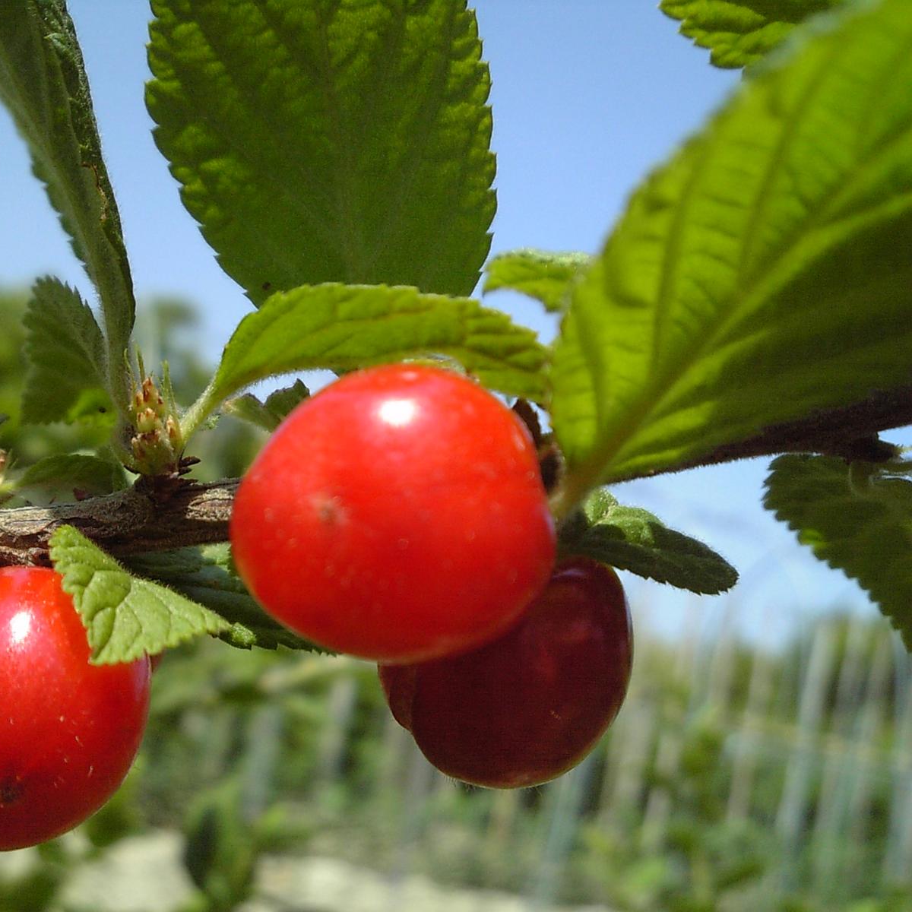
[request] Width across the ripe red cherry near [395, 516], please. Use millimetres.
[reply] 14 mm.
